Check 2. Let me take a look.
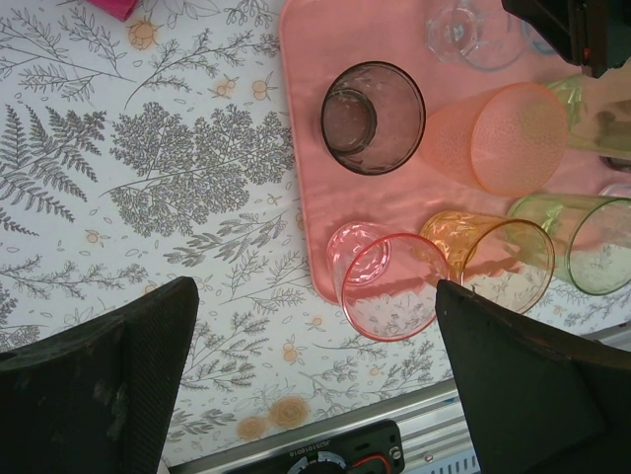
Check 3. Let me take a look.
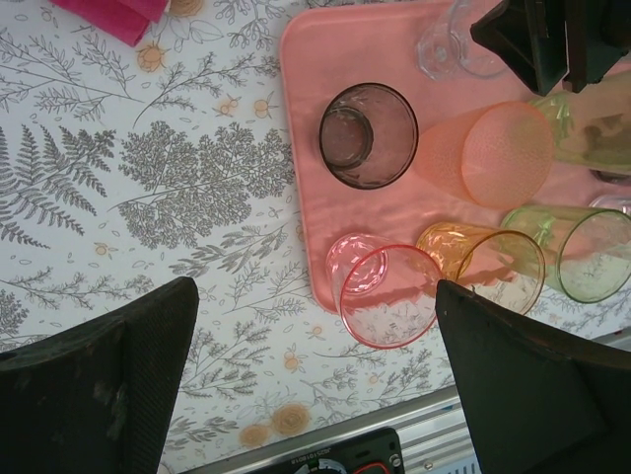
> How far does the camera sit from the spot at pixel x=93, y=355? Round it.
0.08 metres
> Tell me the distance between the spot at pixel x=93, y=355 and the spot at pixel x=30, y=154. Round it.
0.29 metres
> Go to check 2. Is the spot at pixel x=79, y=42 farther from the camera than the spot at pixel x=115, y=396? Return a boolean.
true
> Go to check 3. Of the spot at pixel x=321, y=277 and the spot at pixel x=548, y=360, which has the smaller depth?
the spot at pixel x=548, y=360
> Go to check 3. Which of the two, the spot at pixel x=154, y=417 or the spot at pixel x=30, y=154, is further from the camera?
the spot at pixel x=30, y=154
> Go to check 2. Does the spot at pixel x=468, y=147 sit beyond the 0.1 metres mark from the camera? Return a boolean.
true
